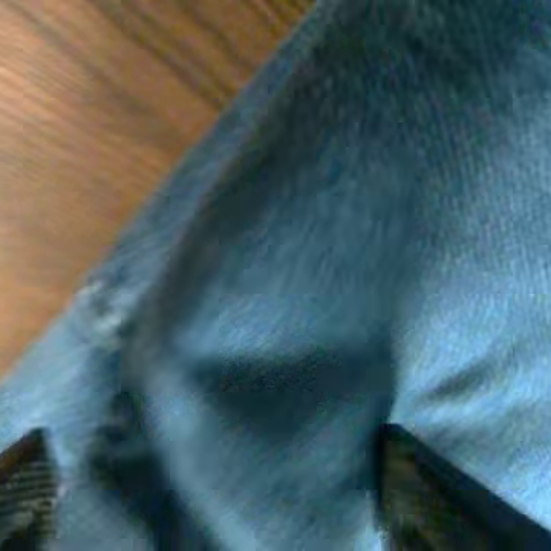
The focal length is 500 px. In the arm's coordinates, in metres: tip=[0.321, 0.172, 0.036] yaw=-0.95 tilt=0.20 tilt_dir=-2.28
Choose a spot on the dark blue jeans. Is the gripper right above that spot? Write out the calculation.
Dark blue jeans: at (410, 259)
Going straight down, the gripper lands at: (212, 399)
Offset right in the picture ~ 0.040 m
Offset up in the picture ~ 0.028 m
Picture right, in the arm's axes = (cos(yaw), sin(yaw)) = (cos(-0.95), sin(-0.95)) = (0.582, -0.813)
Picture up, in the arm's axes = (-sin(yaw), cos(yaw)) = (0.813, 0.582)
Move = offset right * picture right + offset up * picture up = 0.040 * (0.582, -0.813) + 0.028 * (0.813, 0.582) = (0.046, -0.016) m
Target = tip + move = (0.321, 0.172) + (0.046, -0.016) = (0.367, 0.156) m
Distance to move = sqrt(0.046**2 + (-0.016)**2) = 0.049 m
Lined up (within 0.02 m)? 0.049 >= 0.02, so no
